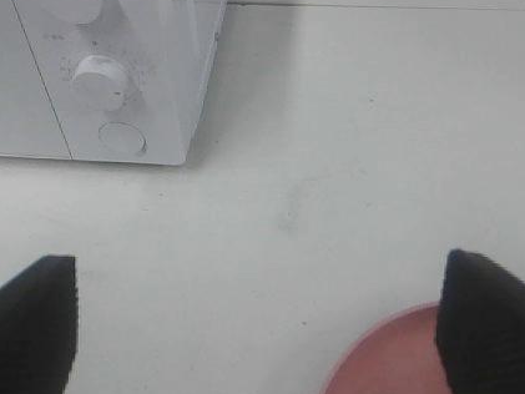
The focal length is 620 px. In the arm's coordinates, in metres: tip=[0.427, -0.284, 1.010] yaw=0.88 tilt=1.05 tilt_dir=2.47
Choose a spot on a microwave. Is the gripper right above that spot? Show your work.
Microwave: at (43, 1)
Spot straight below the gripper: below the image
Gap right in the image ≈ -0.127 m
Gap up in the image ≈ 0.248 m
Image right, in the arm's axes = (cos(yaw), sin(yaw)) = (cos(0.88), sin(0.88)) = (0.637, 0.771)
Image up, in the arm's axes = (-sin(yaw), cos(yaw)) = (-0.771, 0.637)
Move = gap right × image right + gap up × image up = -0.127 × (0.637, 0.771) + 0.248 × (-0.771, 0.637) = (-0.272, 0.060) m
Target = tip + move = (0.427, -0.284) + (-0.272, 0.060) = (0.155, -0.224) m
Length of the move = √((-0.272)² + 0.060²) = 0.279 m
Lined up (within 0.02 m)? 0.279 ≥ 0.02, so no
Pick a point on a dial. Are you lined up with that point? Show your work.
Dial: at (104, 82)
Spot straight below the gripper: below the image
Gap right in the image ≈ -0.102 m
Gap up in the image ≈ 0.239 m
Image right, in the arm's axes = (cos(yaw), sin(yaw)) = (cos(0.88), sin(0.88)) = (0.637, 0.771)
Image up, in the arm's axes = (-sin(yaw), cos(yaw)) = (-0.771, 0.637)
Move = gap right × image right + gap up × image up = -0.102 × (0.637, 0.771) + 0.239 × (-0.771, 0.637) = (-0.249, 0.074) m
Target = tip + move = (0.427, -0.284) + (-0.249, 0.074) = (0.178, -0.210) m
Length of the move = √((-0.249)² + 0.074²) = 0.260 m
Lined up (within 0.02 m)? 0.260 ≥ 0.02, so no
